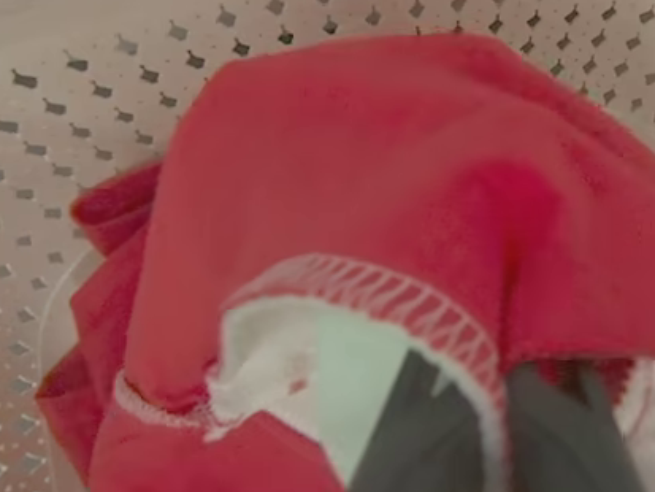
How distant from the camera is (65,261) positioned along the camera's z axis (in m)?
0.250

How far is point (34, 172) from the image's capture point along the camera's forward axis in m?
0.216

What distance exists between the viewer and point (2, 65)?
181mm

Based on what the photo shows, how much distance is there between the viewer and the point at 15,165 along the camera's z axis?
0.693 ft

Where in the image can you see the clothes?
(395, 188)

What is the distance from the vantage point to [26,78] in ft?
0.612

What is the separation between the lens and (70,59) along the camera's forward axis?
0.604ft

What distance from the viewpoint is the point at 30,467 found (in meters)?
0.254
